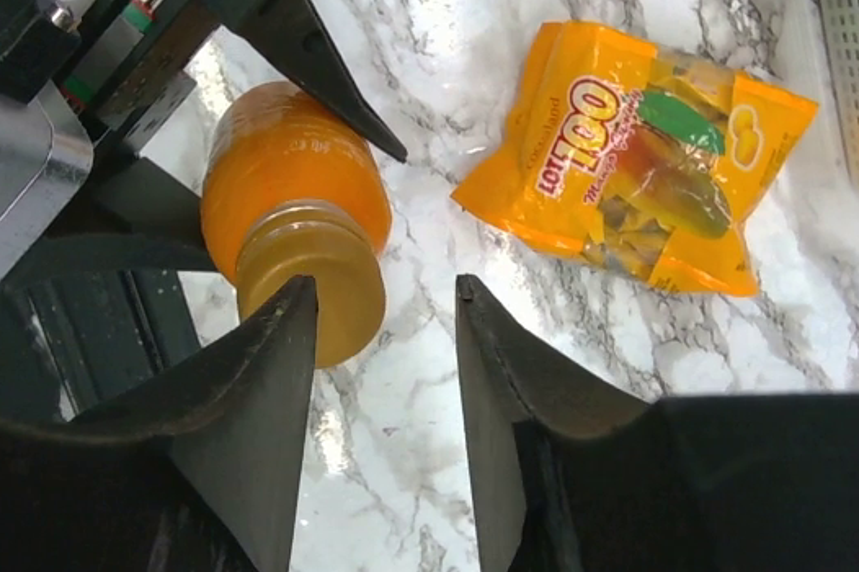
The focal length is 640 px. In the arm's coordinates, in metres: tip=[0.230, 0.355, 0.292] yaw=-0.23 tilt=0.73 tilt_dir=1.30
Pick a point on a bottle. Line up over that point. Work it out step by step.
Bottle: pixel (296, 203)
Spot straight below the gripper: (384, 263)
Gap right in the picture: about -0.025 m
Gap up in the picture: about 0.015 m
Picture right, in the arm's axes = (cos(yaw), sin(yaw)) = (cos(-0.23), sin(-0.23)) = (0.974, -0.228)
Picture up, in the arm's axes = (-sin(yaw), cos(yaw)) = (0.228, 0.974)
Move = gap right * picture right + gap up * picture up = -0.025 * (0.974, -0.228) + 0.015 * (0.228, 0.974) = (-0.021, 0.020) m
New position = tip + move = (0.230, 0.355) + (-0.021, 0.020) = (0.209, 0.375) m
Length of the move = sqrt((-0.021)^2 + 0.020^2) = 0.029 m
Lined up to begin with (within 0.02 m)? 0.029 >= 0.02, so no
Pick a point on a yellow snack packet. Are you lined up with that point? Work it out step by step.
Yellow snack packet: pixel (640, 151)
Spot straight below the gripper: (384, 263)
Gap right in the picture: about 0.141 m
Gap up in the picture: about 0.019 m
Picture right, in the arm's axes = (cos(yaw), sin(yaw)) = (cos(-0.23), sin(-0.23)) = (0.974, -0.228)
Picture up, in the arm's axes = (-sin(yaw), cos(yaw)) = (0.228, 0.974)
Move = gap right * picture right + gap up * picture up = 0.141 * (0.974, -0.228) + 0.019 * (0.228, 0.974) = (0.142, -0.014) m
New position = tip + move = (0.230, 0.355) + (0.142, -0.014) = (0.372, 0.341) m
Length of the move = sqrt(0.142^2 + (-0.014)^2) = 0.143 m
Lined up (within 0.02 m)? 0.143 >= 0.02, so no
